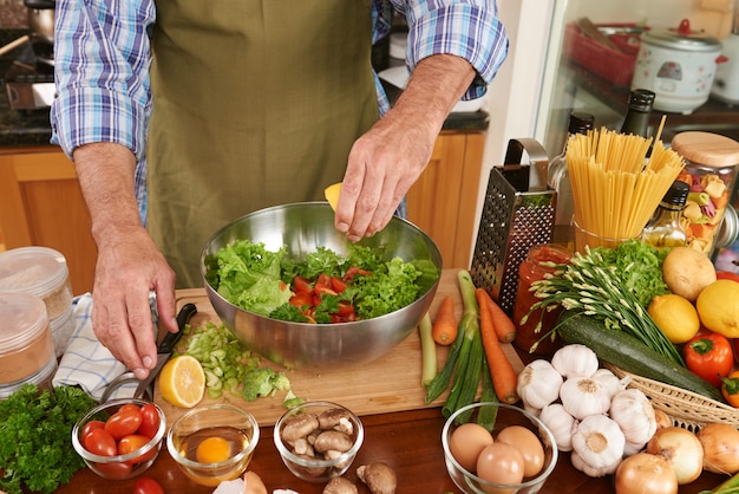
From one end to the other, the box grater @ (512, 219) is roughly 0.21 m.
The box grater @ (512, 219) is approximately 0.09 m in width.
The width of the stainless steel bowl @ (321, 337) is 0.26 m.
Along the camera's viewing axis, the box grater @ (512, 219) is 1.33 m out.
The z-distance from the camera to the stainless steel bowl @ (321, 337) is 1.20 m.
